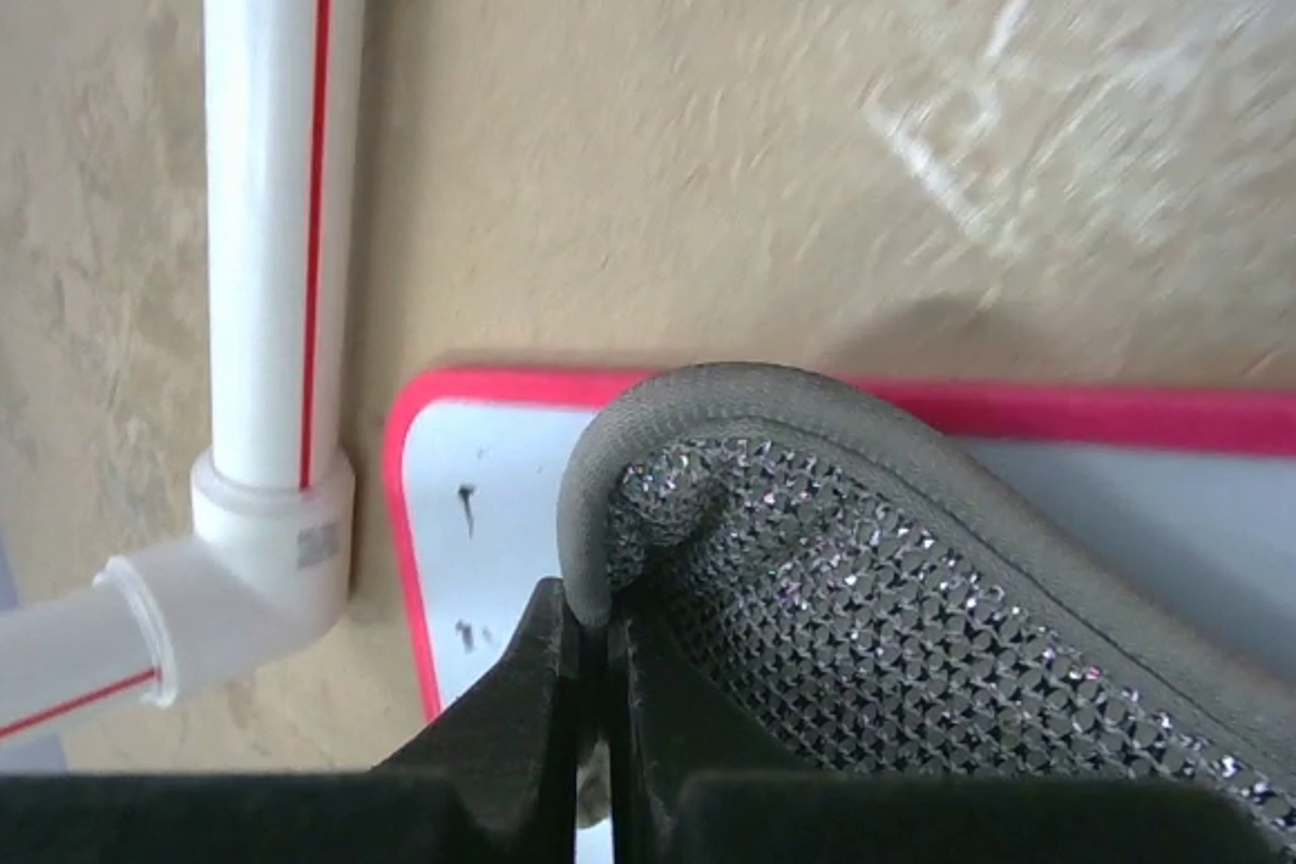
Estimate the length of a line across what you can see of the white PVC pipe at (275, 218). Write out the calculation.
Actual size ≈ 2.5 cm
Edges: (208, 218), (349, 218)
Apparent size = 349 - 208 = 141 px
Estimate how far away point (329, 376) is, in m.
0.194
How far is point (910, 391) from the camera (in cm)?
11.6
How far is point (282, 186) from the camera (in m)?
0.167
